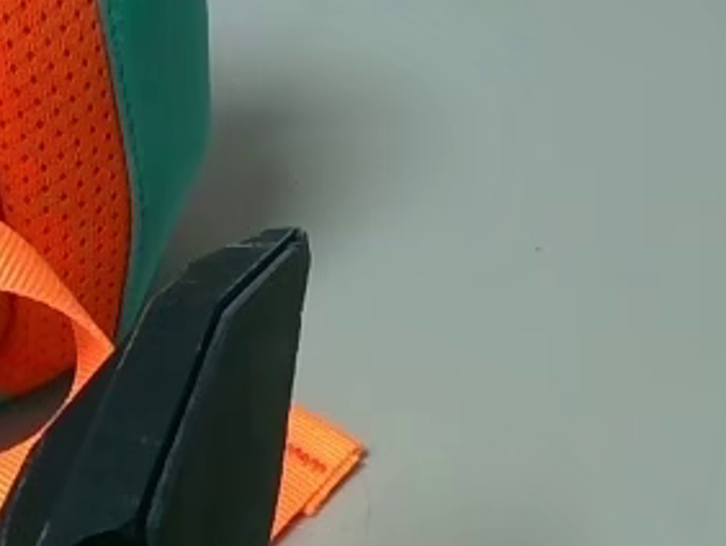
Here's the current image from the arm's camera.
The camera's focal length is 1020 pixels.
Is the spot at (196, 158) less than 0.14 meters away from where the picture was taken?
no

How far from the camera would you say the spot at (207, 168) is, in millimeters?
Somewhere near 311 millimeters.

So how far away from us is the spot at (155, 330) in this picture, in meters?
Estimated at 0.10 meters.

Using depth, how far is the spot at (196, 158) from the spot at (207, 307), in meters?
That's roughly 0.14 meters.

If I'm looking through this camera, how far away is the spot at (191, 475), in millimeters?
Around 87 millimeters.

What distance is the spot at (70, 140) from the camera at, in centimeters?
It's 20 centimeters away.

